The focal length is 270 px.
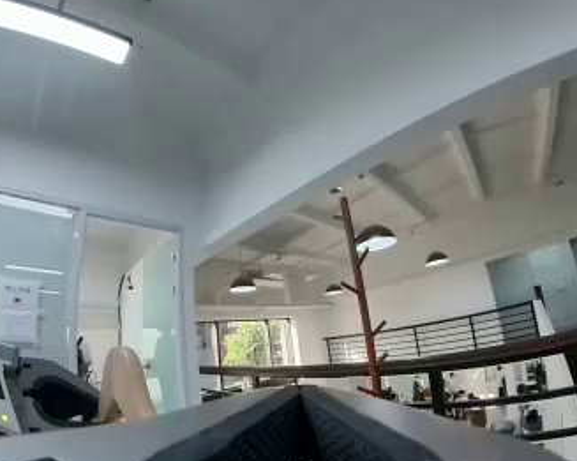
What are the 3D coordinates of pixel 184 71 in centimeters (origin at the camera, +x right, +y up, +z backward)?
(-104.4, 160.1, -241.8)

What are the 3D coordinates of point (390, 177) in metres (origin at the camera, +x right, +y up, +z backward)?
(1.884, 1.004, -4.722)

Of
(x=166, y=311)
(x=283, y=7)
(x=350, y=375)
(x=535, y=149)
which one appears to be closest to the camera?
(x=350, y=375)

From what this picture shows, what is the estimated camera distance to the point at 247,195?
2309 millimetres

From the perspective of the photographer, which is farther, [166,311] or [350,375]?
[166,311]

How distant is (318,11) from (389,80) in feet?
4.230

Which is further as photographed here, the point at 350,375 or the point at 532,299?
the point at 532,299

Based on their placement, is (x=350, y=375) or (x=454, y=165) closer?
(x=350, y=375)

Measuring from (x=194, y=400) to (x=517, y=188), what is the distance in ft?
24.327

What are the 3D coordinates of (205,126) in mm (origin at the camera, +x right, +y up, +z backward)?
(-1014, 1281, -3132)

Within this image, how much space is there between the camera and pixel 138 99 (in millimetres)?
2598

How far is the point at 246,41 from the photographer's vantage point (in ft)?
7.608

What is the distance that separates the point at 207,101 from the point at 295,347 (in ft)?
23.151

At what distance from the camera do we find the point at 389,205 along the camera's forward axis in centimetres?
552.3

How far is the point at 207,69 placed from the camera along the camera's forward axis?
243.1cm

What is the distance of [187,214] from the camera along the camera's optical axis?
2.836 metres

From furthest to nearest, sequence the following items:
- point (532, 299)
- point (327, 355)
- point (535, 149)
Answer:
point (327, 355)
point (532, 299)
point (535, 149)

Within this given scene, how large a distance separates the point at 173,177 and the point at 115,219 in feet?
2.746

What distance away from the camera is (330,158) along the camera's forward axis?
1.705 meters

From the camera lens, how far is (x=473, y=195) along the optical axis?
545.7cm

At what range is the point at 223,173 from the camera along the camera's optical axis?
9.072 feet

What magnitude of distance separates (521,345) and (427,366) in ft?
1.412

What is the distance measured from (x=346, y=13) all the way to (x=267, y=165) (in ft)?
4.912
